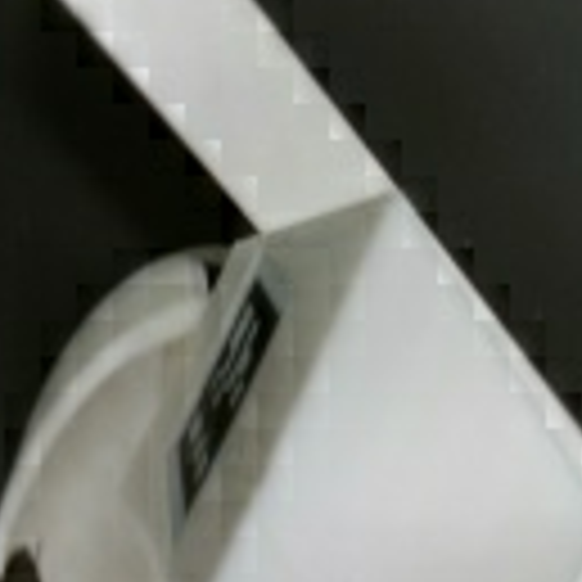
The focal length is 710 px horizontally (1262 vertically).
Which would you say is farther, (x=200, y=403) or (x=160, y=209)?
(x=160, y=209)

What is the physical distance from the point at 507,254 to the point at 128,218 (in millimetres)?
96

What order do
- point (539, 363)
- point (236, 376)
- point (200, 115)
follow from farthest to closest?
point (539, 363) → point (200, 115) → point (236, 376)

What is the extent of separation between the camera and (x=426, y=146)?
17.7 centimetres

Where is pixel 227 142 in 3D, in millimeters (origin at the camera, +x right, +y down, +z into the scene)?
(-12, -16, 138)

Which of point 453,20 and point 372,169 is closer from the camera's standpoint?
point 372,169

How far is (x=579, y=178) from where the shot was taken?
185 millimetres

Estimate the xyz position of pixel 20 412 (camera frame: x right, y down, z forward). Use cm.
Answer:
(-6.3, 1.6, 16.7)

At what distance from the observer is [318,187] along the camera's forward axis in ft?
0.47

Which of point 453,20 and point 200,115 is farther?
point 453,20

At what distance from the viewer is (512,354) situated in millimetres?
156

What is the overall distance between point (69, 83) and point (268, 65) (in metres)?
0.05

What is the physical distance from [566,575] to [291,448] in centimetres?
3.4

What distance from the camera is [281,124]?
13.9cm

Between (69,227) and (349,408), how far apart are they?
105 millimetres

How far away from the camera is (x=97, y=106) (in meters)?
0.16

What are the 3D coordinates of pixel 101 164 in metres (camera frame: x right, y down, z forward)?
(-0.043, -0.016, 0.164)

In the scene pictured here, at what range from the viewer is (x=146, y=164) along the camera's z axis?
16.5cm

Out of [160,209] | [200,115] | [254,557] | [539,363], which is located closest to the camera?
[254,557]

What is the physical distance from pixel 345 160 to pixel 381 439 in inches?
2.68

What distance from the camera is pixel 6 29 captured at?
157 mm

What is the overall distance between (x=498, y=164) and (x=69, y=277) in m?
0.11

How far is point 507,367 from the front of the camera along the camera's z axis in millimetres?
81
